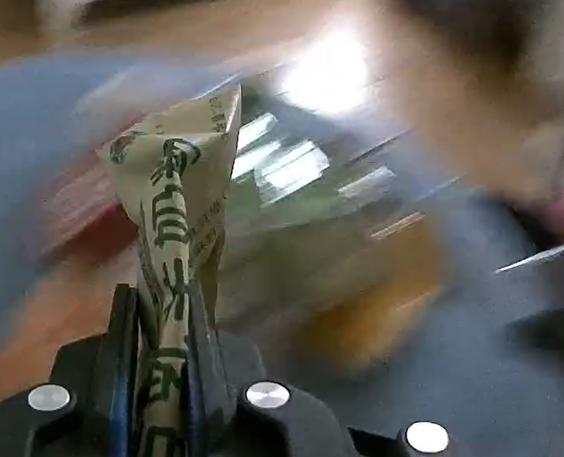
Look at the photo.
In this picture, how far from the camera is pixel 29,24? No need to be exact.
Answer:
151 cm
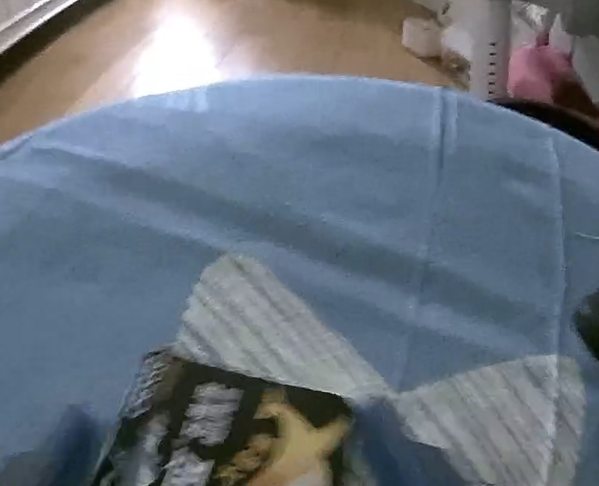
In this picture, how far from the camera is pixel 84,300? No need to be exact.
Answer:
13 cm
